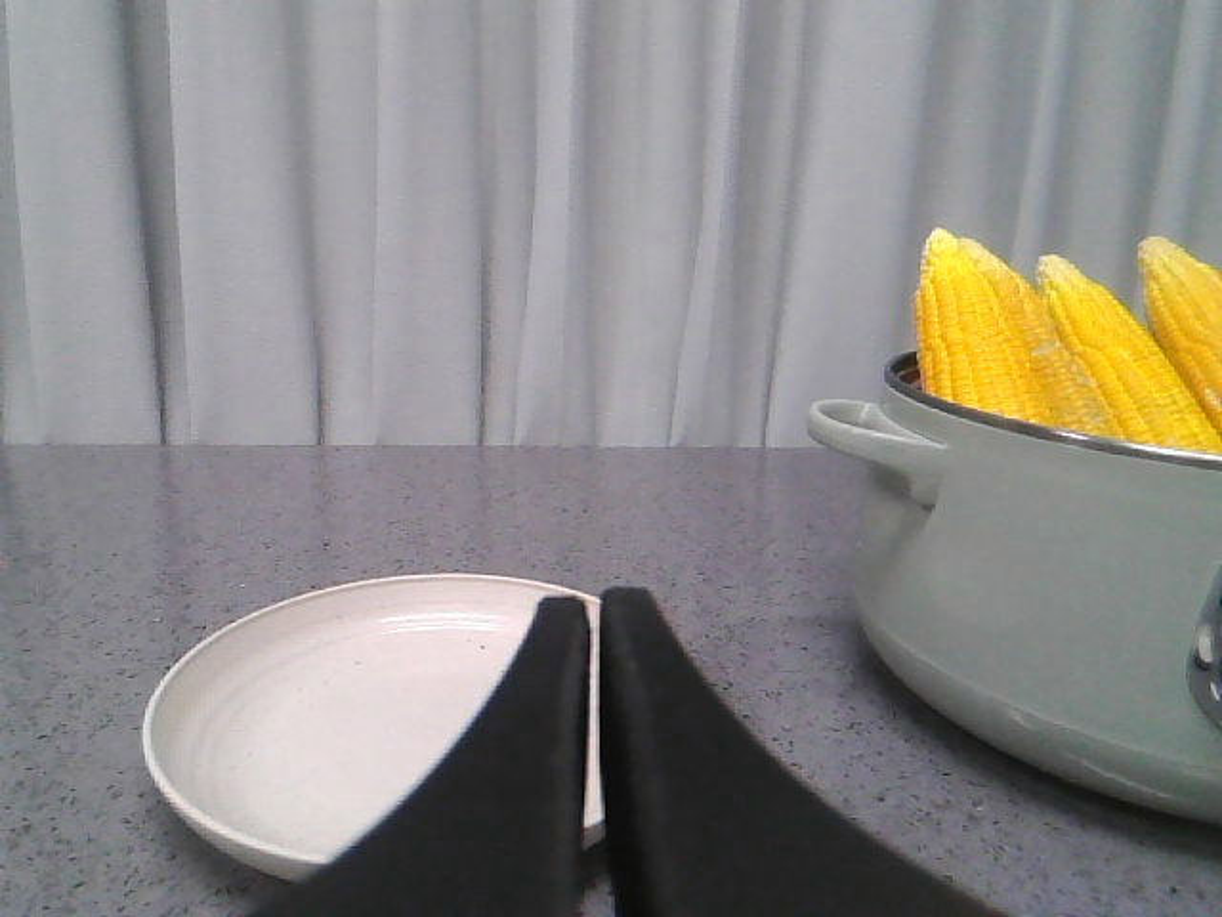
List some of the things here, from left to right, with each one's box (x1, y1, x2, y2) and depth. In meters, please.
- white curtain: [0, 0, 1222, 445], 0.758 m
- white plate: [141, 573, 600, 881], 0.352 m
- gray cooking pot: [808, 353, 1222, 821], 0.318 m
- yellow corn cob: [915, 229, 1048, 420], 0.402 m
- yellow corn cob: [960, 237, 1121, 436], 0.415 m
- yellow corn cob: [1037, 256, 1222, 453], 0.426 m

